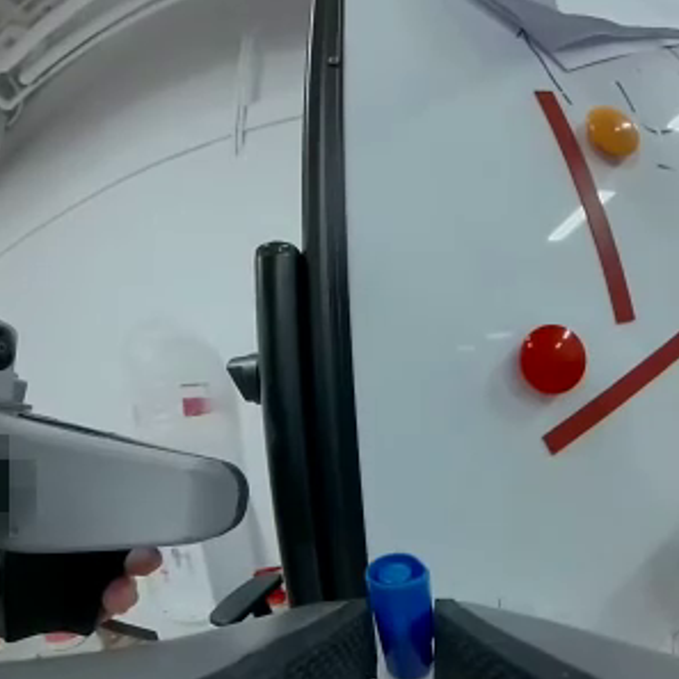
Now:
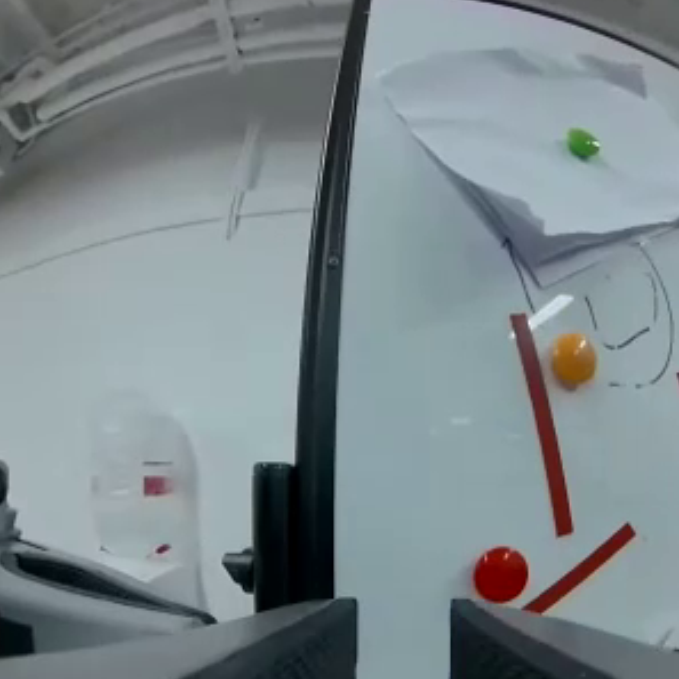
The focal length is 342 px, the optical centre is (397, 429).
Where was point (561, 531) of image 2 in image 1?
[620, 318]
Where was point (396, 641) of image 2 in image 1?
[431, 448]
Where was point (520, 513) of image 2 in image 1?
[569, 291]
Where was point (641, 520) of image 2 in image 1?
out of view
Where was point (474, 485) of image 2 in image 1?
[512, 258]
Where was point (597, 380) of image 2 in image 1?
[643, 159]
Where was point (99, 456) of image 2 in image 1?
[137, 385]
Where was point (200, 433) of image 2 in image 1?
[233, 352]
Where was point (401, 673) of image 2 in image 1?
[439, 491]
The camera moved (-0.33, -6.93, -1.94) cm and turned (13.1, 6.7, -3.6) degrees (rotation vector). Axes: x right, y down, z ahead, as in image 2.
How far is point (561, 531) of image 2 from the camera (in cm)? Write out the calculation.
In image 1: (620, 318)
Lens distortion: too large to triangulate
Depth ~ 17.9 cm
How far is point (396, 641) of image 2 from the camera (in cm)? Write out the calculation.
In image 1: (431, 448)
Lens distortion: too large to triangulate
Depth ~ 16.6 cm
